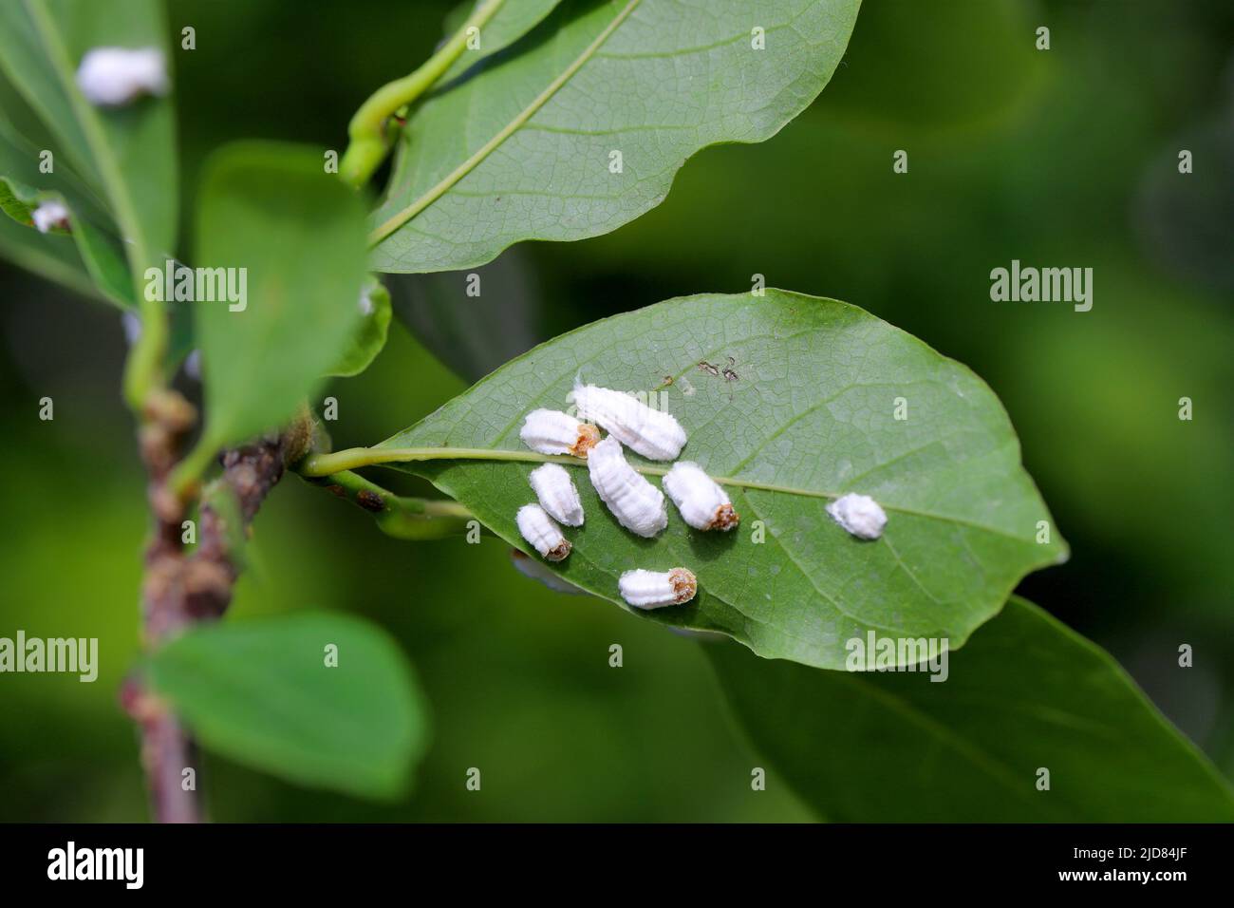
Hey, which is nearer the camera, the out of focus leaf at 300,699 or the large green leaf at 774,468? -> the out of focus leaf
Which is further into the scene, point 1124,710 or point 116,151? -> point 1124,710
I'd like to know which is nearer the camera: point 210,233 or point 767,309. -> point 210,233
Report the depth value at the waxy white insect shell at 630,422. [cm] -> 12.6 centimeters
